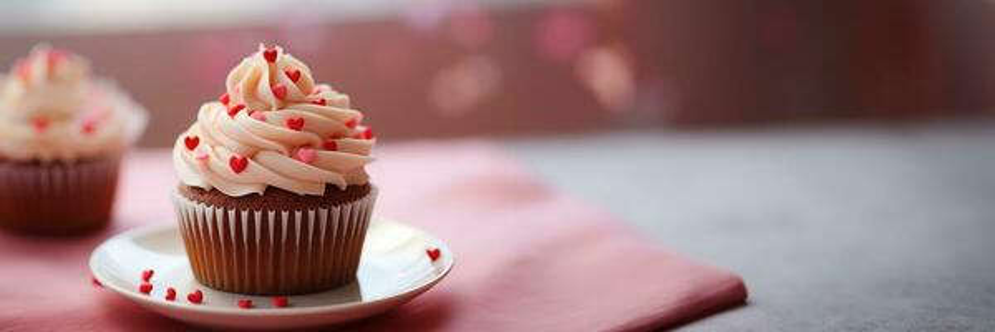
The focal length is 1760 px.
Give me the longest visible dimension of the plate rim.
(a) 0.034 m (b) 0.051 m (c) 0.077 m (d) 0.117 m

(d)

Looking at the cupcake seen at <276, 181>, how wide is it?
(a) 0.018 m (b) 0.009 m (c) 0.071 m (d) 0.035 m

(c)

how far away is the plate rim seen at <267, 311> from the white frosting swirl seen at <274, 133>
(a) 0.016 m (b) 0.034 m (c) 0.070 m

(c)

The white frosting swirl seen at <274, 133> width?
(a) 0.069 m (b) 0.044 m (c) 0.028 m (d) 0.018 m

(a)

